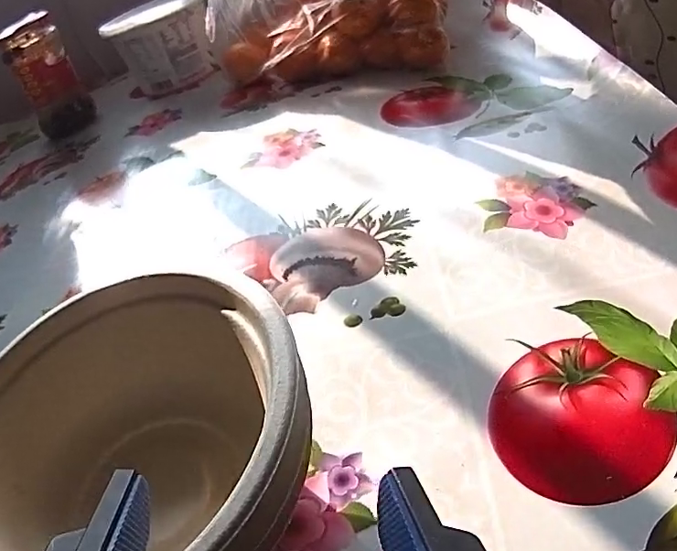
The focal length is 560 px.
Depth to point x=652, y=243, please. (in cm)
About 22.9 centimeters.
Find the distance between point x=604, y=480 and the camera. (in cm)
About 15.7 centimeters.
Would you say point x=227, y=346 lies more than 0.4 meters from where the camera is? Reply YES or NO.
NO.
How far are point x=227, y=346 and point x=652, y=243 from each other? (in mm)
About 192 millimeters.
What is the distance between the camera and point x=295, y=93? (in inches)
About 17.5 inches.
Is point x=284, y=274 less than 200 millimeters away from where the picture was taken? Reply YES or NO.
NO.
